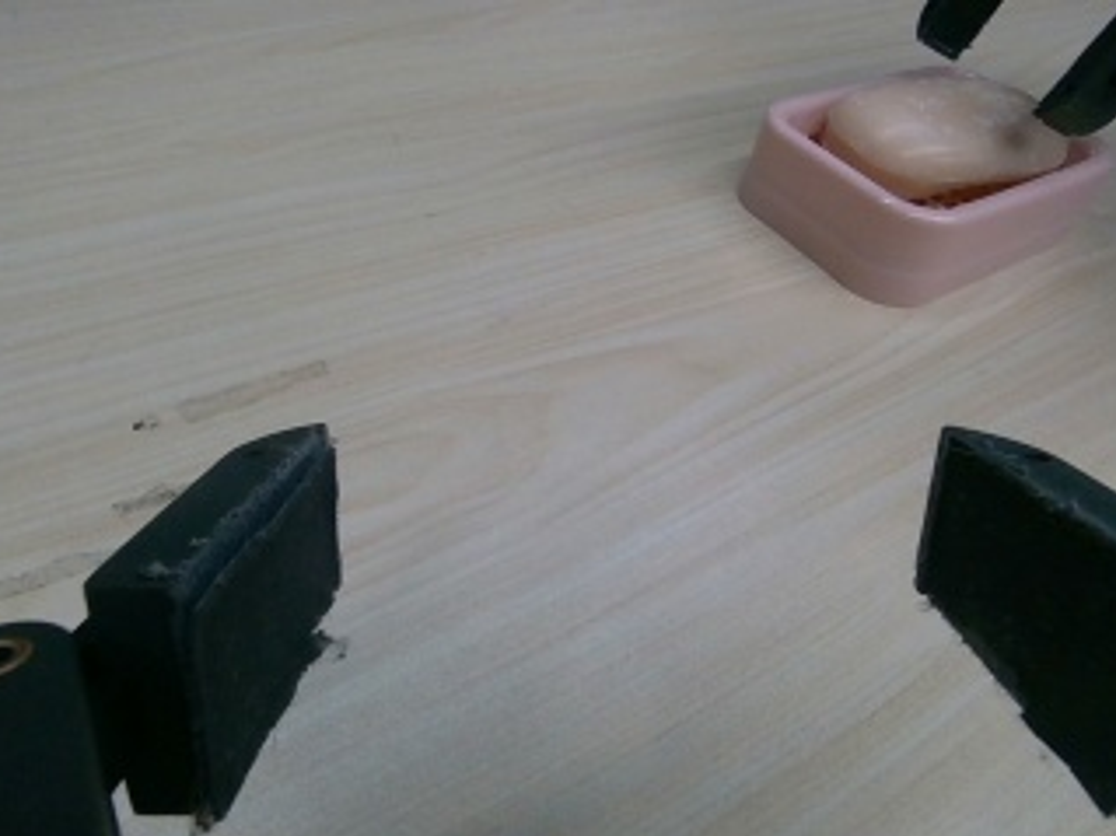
With col = int(2 * x / width), which index would the beige oval soap bar get, column 1 or column 0?
[a] column 1
[b] column 0
a
Would pulling the beige oval soap bar to the left bring it closer to the centre of the photo?
[a] yes
[b] no
a
